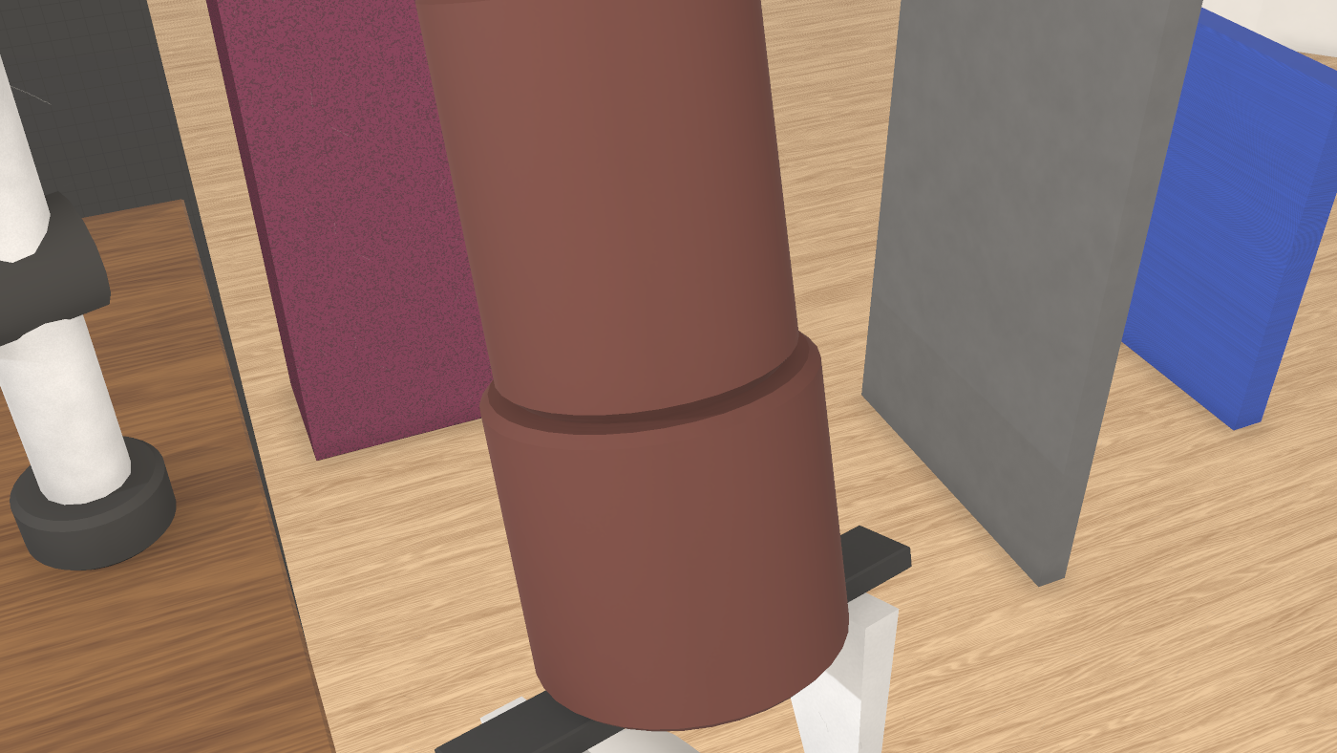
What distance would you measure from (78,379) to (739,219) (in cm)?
51.5

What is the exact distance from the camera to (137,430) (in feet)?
2.555

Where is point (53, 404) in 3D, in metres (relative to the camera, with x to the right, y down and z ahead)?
(-0.300, 0.014, 0.637)

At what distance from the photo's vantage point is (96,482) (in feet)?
2.201

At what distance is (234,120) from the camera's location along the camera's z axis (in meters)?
1.846

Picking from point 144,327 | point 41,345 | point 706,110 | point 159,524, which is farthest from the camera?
point 144,327

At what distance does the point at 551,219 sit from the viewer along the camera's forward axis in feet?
0.711

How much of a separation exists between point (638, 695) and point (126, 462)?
1.716ft

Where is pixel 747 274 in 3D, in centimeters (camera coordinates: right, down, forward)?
(1.4, -1.8, 22.8)

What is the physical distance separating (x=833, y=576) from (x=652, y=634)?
1.59 inches

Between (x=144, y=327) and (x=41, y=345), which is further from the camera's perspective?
(x=144, y=327)

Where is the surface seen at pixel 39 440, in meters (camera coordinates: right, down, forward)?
(-0.312, 0.032, 0.648)

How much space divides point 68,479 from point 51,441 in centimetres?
2.5

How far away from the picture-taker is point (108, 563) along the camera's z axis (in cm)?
68.0

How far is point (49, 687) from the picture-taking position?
0.620 m

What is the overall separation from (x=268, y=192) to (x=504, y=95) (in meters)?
1.625

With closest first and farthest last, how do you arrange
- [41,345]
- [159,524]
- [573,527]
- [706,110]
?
[706,110]
[573,527]
[41,345]
[159,524]

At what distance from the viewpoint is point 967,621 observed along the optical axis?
173.6 centimetres

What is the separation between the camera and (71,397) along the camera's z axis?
0.640 metres

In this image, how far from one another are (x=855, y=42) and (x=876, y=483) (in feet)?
5.681

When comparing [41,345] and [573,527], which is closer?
[573,527]

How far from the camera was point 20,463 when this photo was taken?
754 mm

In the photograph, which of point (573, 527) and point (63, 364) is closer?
point (573, 527)
